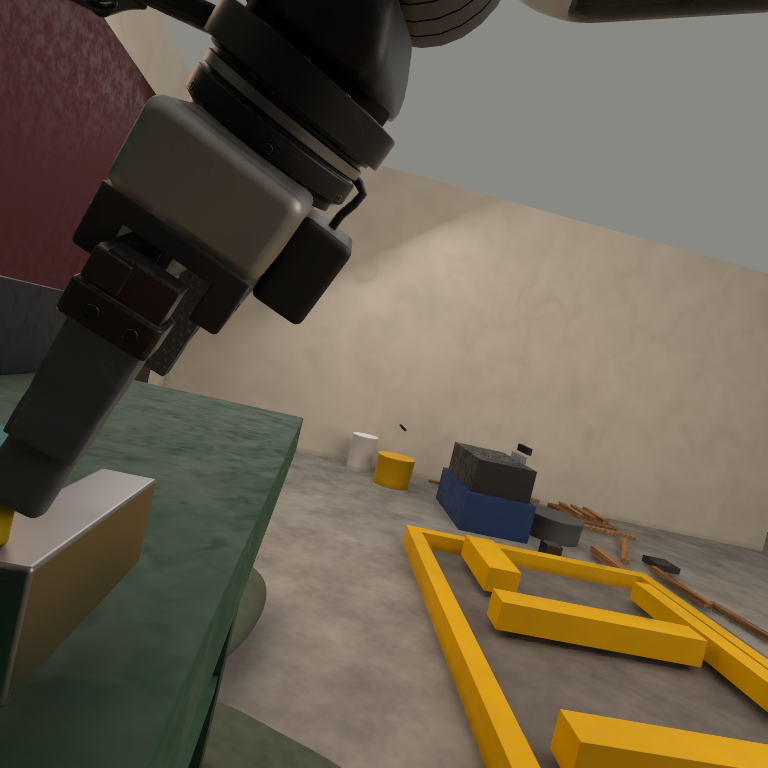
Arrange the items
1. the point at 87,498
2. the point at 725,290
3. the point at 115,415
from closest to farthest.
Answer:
the point at 87,498, the point at 115,415, the point at 725,290

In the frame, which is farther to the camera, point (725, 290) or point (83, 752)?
point (725, 290)

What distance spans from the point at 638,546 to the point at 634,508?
1.151 metres

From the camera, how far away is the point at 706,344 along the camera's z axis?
593.7 centimetres

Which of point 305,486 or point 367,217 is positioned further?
point 367,217

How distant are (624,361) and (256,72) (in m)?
6.313

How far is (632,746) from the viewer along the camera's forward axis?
5.018 feet

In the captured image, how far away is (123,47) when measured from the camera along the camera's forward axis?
3.081m

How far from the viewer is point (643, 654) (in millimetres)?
2448

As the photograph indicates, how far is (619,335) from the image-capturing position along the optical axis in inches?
229.58

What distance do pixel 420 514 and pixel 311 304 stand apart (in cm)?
418.3

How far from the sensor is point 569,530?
4.281 meters

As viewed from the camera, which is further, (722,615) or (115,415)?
(722,615)

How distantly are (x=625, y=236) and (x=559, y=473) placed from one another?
8.840ft

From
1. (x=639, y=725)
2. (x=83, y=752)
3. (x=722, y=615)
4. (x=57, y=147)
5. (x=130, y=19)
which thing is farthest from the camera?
(x=722, y=615)

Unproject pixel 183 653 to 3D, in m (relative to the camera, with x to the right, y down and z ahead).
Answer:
(-0.100, 0.134, 0.263)

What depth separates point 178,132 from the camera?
13.6 centimetres

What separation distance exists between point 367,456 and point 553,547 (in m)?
2.077

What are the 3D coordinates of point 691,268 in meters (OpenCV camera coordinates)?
(3.414, -1.282, 5.867)

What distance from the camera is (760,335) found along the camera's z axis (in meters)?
5.994

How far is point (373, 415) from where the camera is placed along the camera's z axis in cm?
561.7

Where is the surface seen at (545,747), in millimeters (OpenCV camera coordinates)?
(517, 1163, 1691)

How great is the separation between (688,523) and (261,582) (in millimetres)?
5657
